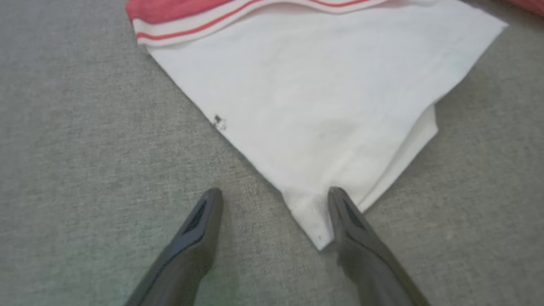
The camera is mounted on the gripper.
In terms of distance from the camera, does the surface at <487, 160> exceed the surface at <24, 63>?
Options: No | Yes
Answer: No
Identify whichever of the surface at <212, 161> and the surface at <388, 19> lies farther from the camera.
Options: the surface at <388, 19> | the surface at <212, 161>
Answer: the surface at <388, 19>
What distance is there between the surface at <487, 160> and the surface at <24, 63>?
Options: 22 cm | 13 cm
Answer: 22 cm
